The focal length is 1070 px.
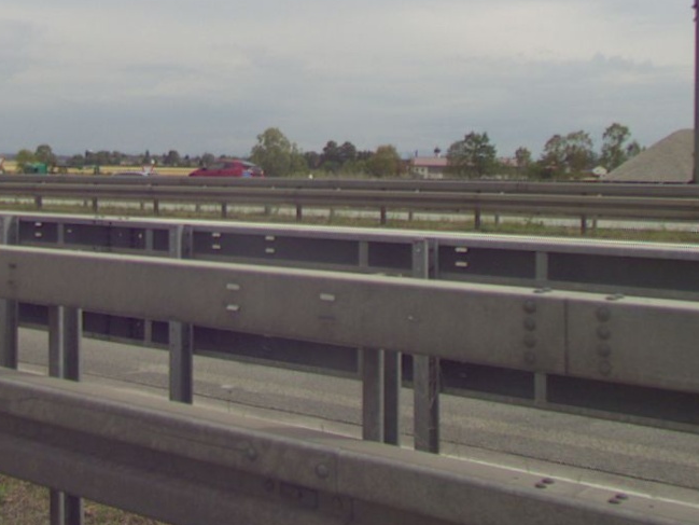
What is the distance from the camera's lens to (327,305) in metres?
10.8

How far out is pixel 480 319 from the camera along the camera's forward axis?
1018 cm

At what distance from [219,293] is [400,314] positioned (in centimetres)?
222

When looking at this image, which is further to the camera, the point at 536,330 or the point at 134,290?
the point at 134,290

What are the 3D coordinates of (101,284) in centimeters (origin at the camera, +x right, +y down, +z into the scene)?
(-287, 27, 1227)

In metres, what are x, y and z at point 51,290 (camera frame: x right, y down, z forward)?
(-3.29, 0.33, 11.60)

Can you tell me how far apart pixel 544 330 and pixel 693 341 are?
1.12m

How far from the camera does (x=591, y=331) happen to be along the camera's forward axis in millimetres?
9626

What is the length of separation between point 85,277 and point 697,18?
1173 inches

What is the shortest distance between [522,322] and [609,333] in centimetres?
74

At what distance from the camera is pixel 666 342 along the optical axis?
923 centimetres

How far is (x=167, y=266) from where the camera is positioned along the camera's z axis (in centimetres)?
518

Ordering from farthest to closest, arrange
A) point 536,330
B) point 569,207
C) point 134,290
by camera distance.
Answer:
point 569,207 → point 134,290 → point 536,330

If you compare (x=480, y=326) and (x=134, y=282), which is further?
(x=134, y=282)

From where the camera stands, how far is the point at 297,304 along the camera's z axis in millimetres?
10926

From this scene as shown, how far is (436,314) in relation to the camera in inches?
413

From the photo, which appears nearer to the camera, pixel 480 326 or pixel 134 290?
pixel 480 326

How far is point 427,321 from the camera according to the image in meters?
10.0

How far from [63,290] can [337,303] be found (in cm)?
307

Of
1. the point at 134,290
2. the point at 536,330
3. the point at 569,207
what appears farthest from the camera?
the point at 569,207

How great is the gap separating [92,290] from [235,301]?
176 centimetres

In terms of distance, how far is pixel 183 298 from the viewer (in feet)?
36.7

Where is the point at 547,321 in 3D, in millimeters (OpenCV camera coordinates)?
(1682, 485, 10117)
